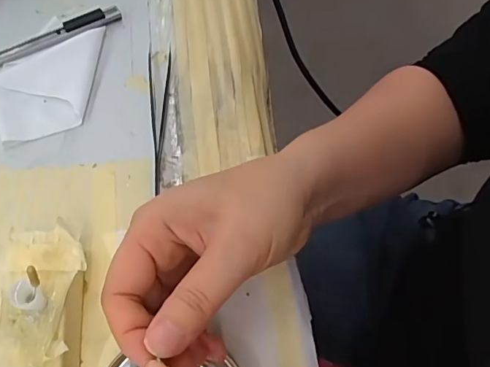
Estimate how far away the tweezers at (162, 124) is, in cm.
30.9
